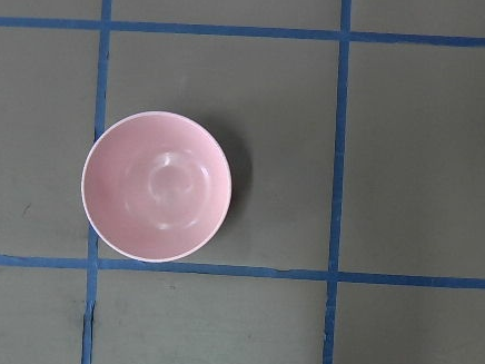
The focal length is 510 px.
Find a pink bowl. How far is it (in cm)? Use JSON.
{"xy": [155, 186], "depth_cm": 51.1}
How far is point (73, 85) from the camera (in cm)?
52.0
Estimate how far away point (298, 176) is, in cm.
51.4
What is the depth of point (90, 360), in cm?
51.9
